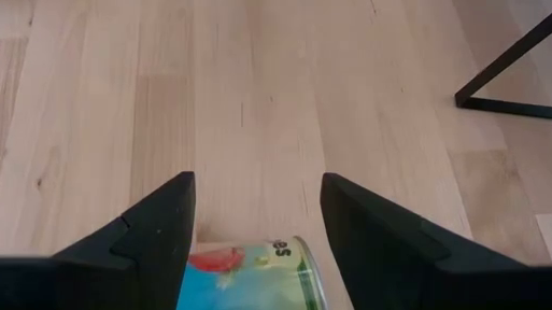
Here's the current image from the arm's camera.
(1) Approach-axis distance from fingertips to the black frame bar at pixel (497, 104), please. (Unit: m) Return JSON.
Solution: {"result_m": 0.168}
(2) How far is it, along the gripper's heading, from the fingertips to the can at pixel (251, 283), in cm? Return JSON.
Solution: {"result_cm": 3.4}
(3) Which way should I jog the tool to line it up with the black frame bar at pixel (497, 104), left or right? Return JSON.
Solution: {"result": "right"}
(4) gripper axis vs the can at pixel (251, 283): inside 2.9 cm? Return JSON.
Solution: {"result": false}
